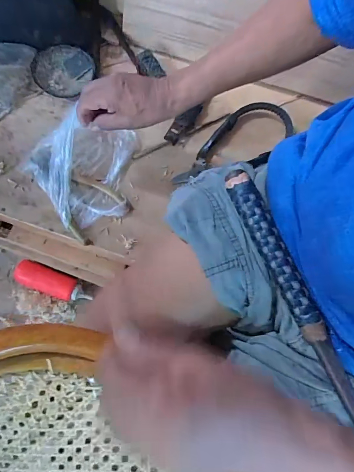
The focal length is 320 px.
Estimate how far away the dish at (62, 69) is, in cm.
54.1
